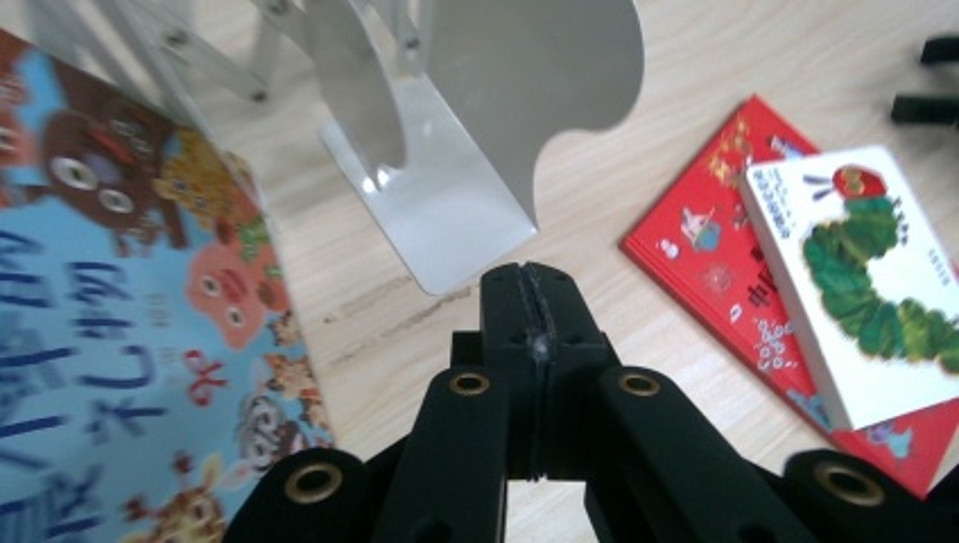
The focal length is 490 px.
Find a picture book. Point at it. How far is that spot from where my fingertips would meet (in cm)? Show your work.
Where the fingertips would meet: pixel (521, 304), depth ~ 11.4 cm
Picture book: pixel (858, 256), depth ~ 32.9 cm
Forward = object depth - fingertip depth = 32.9 - 11.4 = 21.5 cm
Right of the fingertips ~ 24.7 cm
Down from the fingertips ~ -1.8 cm
Straight-line distance = sqrt(forward**2 + right**2 + down**2) = sqrt(21.5**2 + 24.7**2 + (-1.8)**2) = 32.8 cm
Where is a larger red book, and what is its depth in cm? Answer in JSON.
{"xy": [690, 243], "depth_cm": 32.7}
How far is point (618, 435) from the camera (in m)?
0.065
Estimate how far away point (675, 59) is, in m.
0.384
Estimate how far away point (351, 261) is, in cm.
29.7
